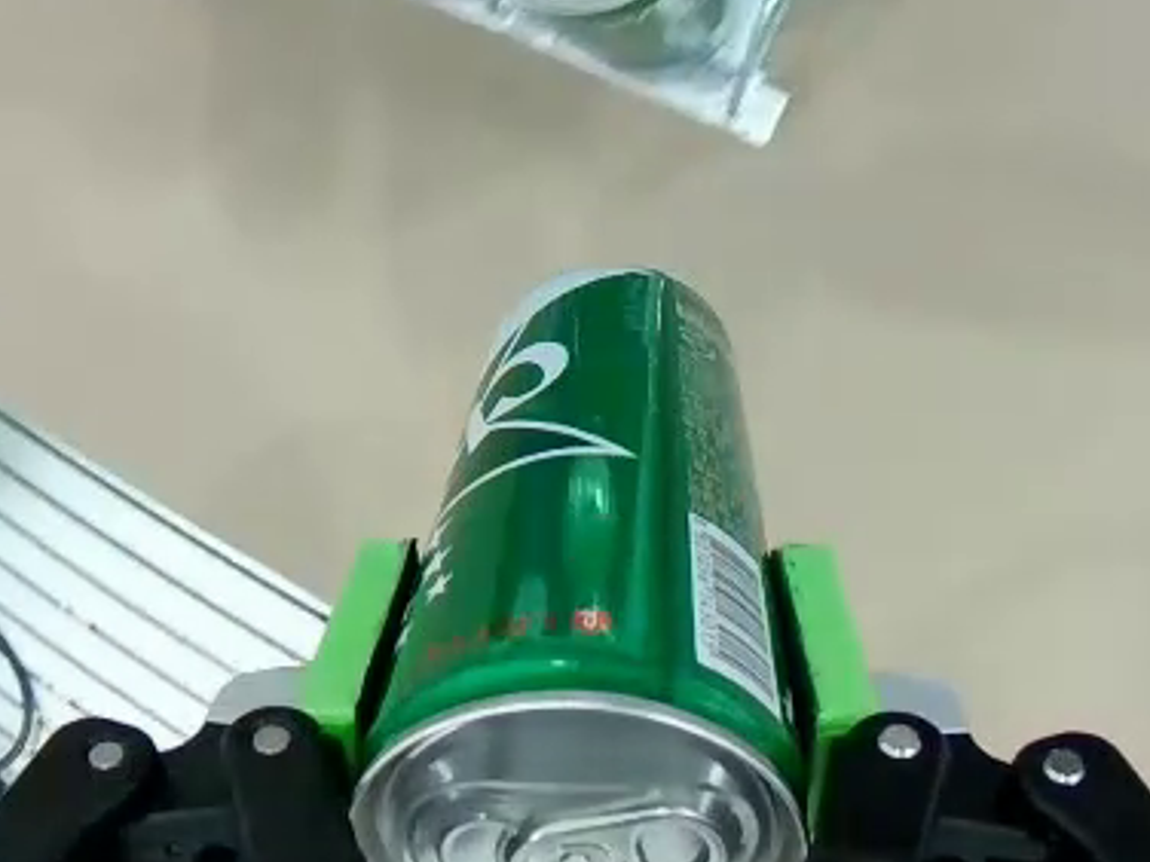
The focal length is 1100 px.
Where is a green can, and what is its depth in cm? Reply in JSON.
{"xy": [579, 780], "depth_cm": 10.0}
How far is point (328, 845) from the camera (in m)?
0.09
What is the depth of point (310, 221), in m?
0.38
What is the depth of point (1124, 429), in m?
0.34
